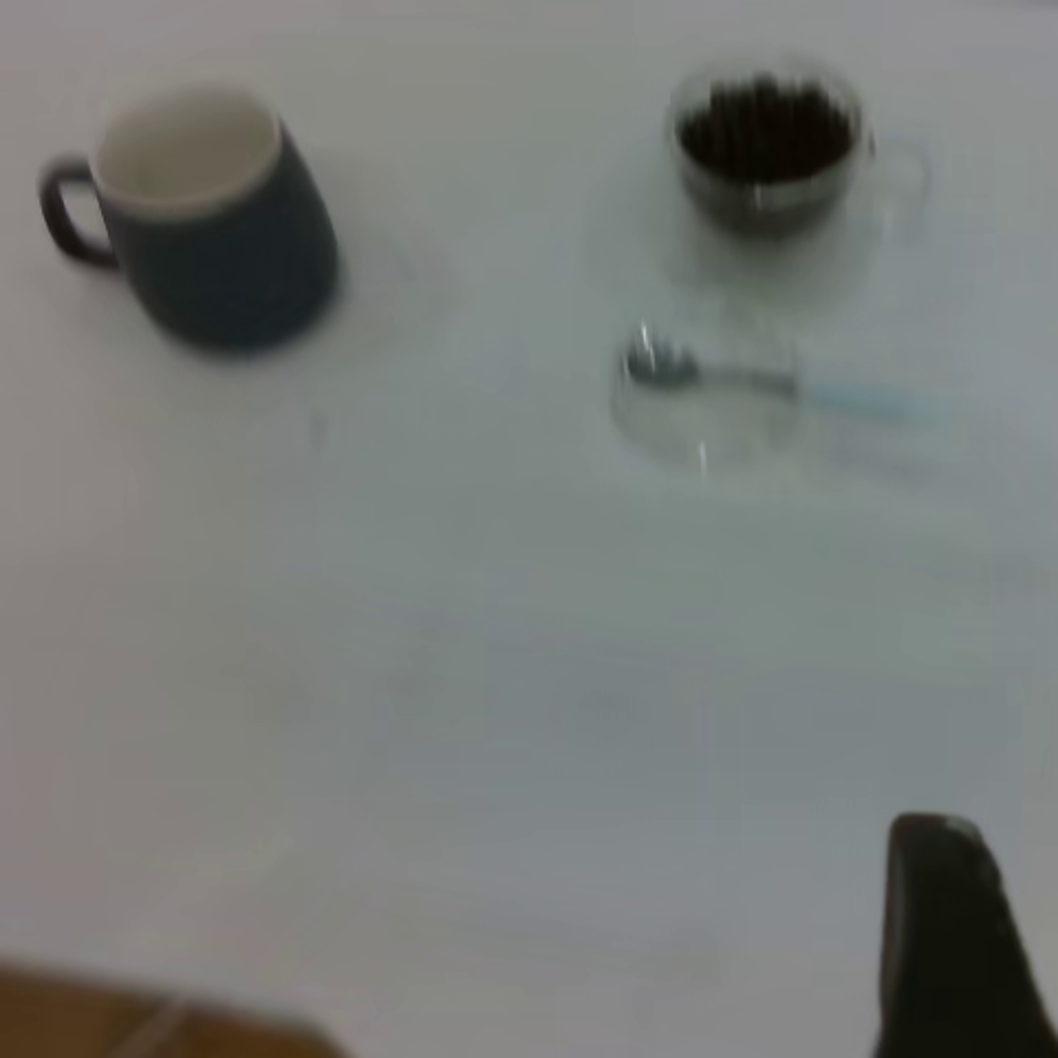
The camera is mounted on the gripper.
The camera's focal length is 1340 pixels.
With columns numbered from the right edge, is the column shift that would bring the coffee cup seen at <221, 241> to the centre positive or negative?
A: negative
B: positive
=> A
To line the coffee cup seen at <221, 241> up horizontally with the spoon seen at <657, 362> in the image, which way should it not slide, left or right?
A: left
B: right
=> A
